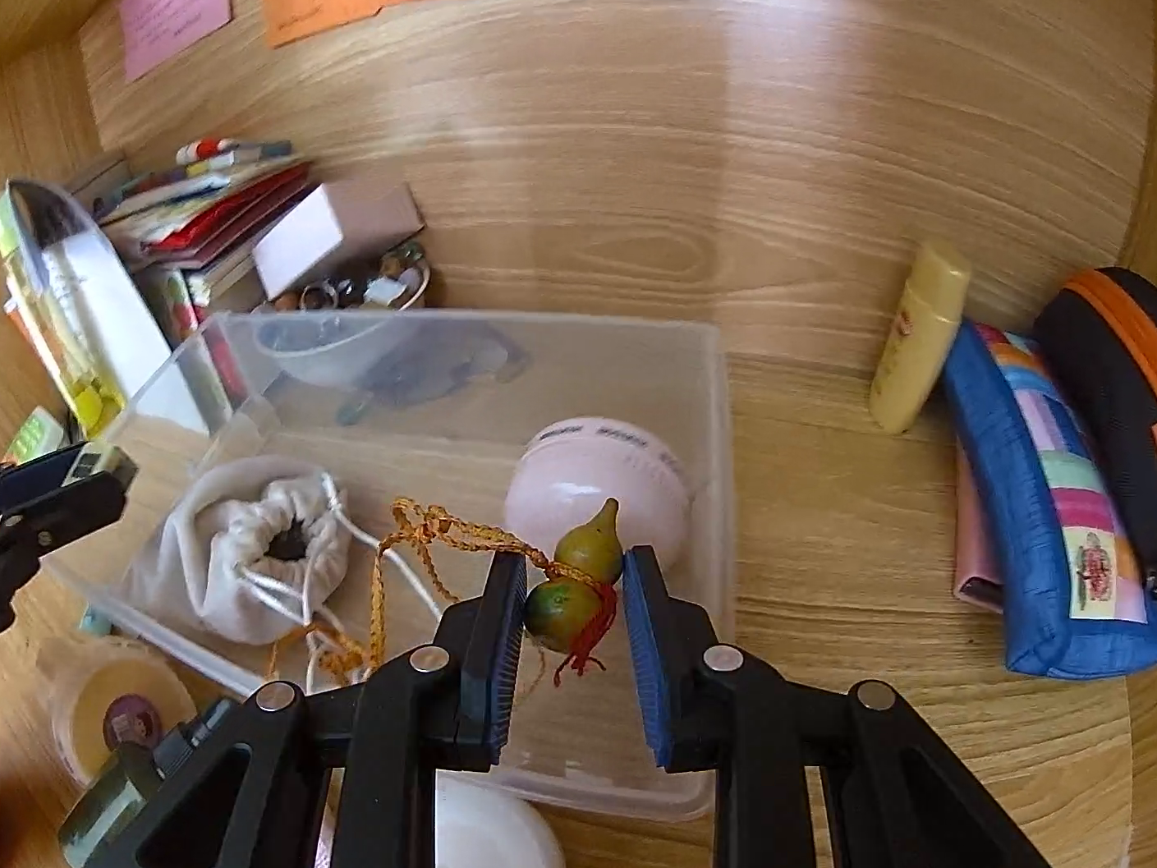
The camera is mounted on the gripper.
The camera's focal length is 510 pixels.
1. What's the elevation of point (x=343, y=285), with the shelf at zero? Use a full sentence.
Point (x=343, y=285) is 0.066 m above the shelf.
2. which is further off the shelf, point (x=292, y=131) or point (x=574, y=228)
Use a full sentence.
Of point (x=292, y=131) and point (x=574, y=228), point (x=292, y=131) is higher.
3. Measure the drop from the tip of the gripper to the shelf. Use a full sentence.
To bring its tips level with the shelf, the hand must descend 0.061 m.
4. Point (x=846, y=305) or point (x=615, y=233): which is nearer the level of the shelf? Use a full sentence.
Of point (x=846, y=305) and point (x=615, y=233), point (x=846, y=305) is lower.
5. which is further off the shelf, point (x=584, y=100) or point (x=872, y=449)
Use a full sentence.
The one that's higher is point (x=584, y=100).
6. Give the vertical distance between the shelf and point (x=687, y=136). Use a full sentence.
Relative to the shelf, the height of point (x=687, y=136) is 0.126 m.
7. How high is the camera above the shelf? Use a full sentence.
The camera is 0.178 m above the shelf.
